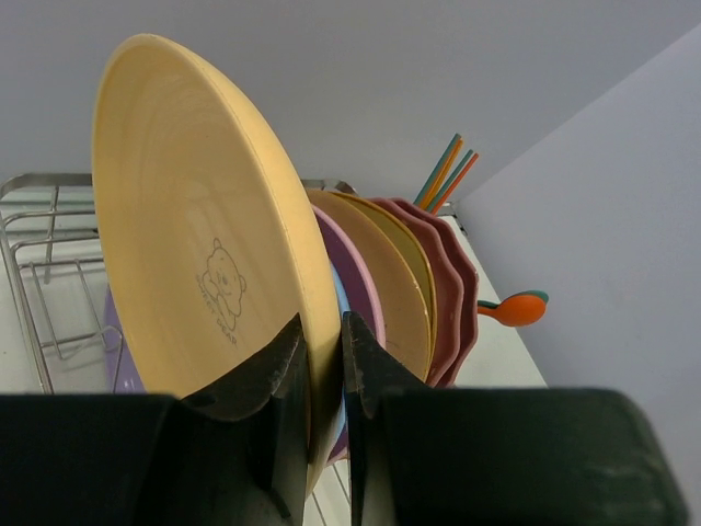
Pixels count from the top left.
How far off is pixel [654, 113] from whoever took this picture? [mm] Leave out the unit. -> 631
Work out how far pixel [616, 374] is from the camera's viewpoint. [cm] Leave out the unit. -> 70.5
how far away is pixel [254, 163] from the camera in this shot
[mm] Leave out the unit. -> 115
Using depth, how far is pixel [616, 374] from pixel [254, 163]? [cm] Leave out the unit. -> 78.4
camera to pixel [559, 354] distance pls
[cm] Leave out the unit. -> 76.5
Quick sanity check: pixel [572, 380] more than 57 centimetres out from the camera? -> yes
